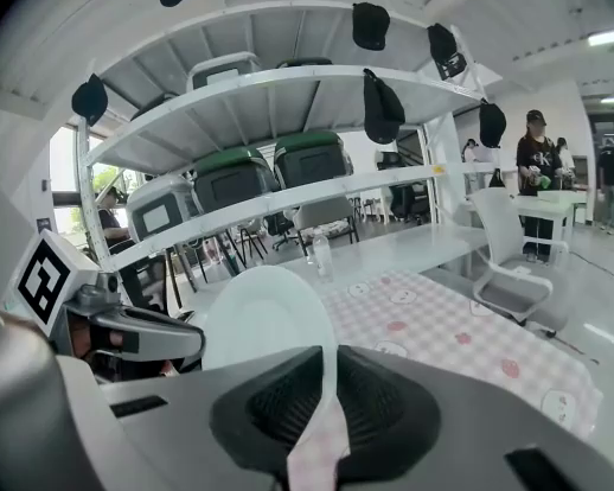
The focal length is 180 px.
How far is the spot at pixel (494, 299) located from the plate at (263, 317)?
About 1.03 meters apart.

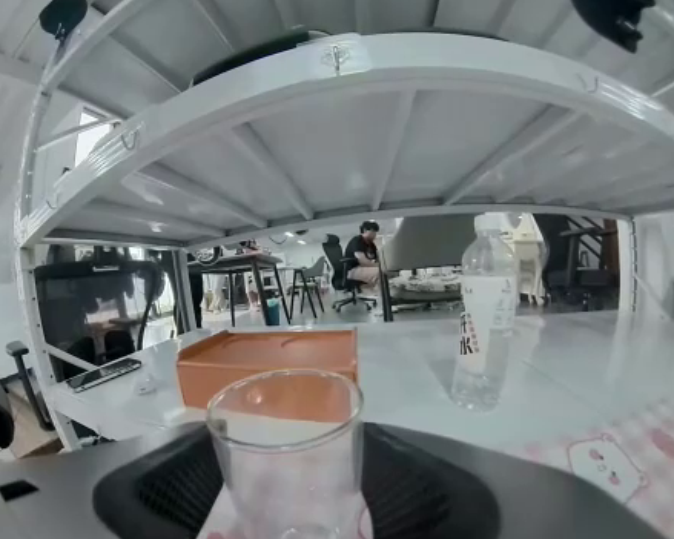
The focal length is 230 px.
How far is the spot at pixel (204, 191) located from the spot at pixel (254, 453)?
About 0.48 meters apart.

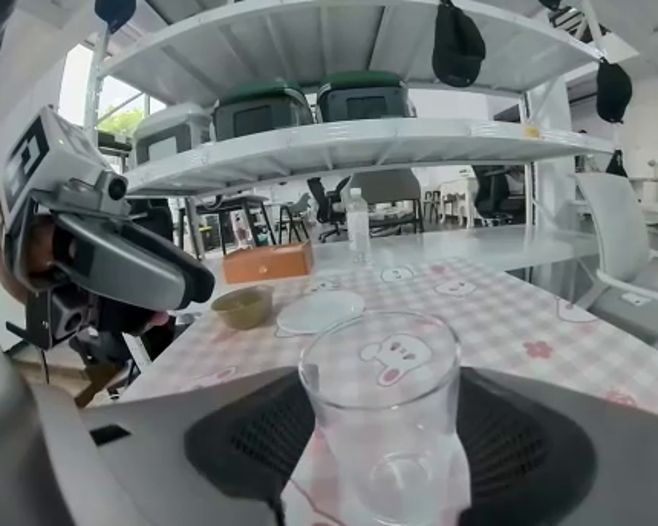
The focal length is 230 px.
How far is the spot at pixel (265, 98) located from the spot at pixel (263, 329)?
About 0.64 meters apart.

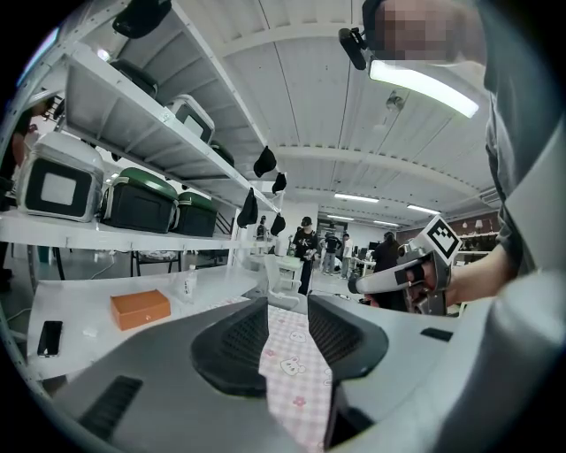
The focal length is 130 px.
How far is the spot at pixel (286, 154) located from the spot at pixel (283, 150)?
About 0.10 meters apart.

